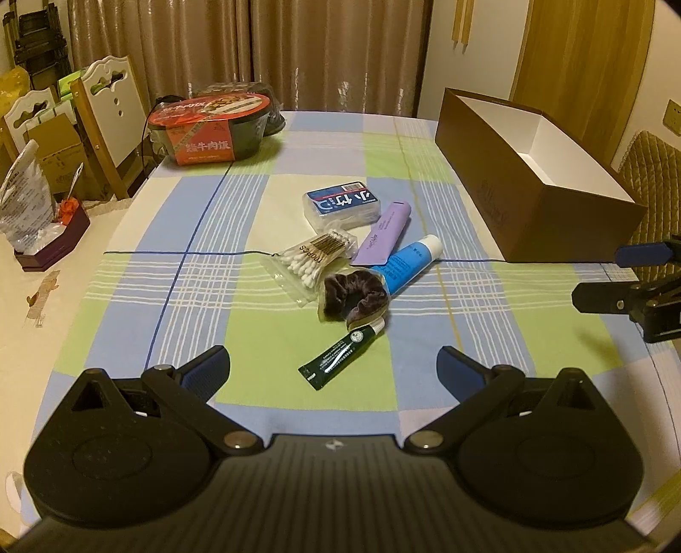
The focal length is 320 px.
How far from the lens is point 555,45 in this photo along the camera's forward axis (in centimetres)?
49.5

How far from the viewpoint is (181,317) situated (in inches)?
11.03

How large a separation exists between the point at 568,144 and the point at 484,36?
1.717 ft

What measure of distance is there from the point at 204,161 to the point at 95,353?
34.5 cm

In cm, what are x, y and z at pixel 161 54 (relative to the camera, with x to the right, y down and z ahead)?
(-84.1, -105.8, 110.5)

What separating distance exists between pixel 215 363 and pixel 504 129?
0.677 m

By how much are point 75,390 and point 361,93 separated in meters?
1.615

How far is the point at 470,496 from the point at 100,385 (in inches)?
3.75

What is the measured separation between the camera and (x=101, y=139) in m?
0.769

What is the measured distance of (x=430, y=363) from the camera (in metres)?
0.261

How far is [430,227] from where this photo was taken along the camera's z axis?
389 millimetres

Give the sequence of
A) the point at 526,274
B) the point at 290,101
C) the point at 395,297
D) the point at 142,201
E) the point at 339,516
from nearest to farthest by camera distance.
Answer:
the point at 339,516 → the point at 395,297 → the point at 526,274 → the point at 142,201 → the point at 290,101

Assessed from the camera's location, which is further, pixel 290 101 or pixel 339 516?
pixel 290 101

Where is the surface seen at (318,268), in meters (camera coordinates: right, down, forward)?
(-0.016, -0.003, 0.309)

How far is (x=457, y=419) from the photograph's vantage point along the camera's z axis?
2.60 inches

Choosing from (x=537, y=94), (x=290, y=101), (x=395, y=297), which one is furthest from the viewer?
(x=290, y=101)

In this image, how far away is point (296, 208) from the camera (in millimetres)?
404

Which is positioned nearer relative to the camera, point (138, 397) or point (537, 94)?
point (138, 397)

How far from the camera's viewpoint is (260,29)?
109.7 cm

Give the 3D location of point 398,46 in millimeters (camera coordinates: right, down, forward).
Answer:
(297, -1042, 1179)

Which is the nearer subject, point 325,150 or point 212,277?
point 212,277

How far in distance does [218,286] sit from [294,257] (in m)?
0.084

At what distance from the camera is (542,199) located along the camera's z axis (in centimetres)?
28.0
